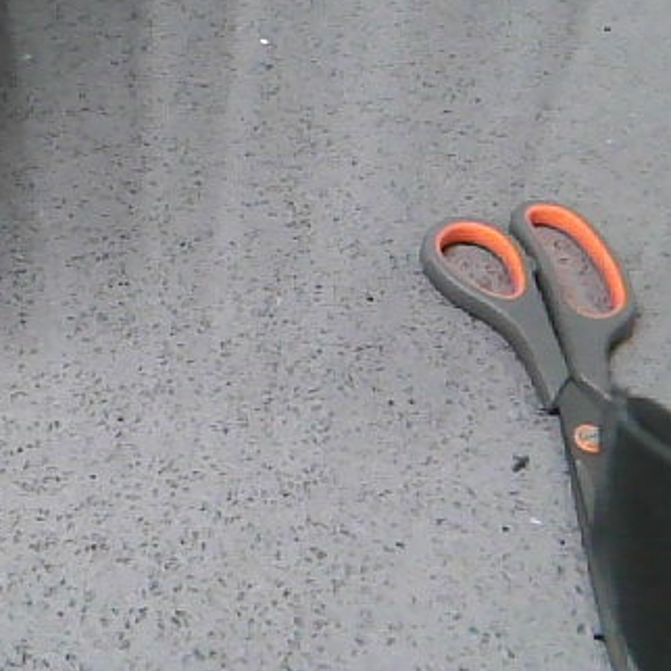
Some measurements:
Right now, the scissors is 11.0 inches from the gripper tips.
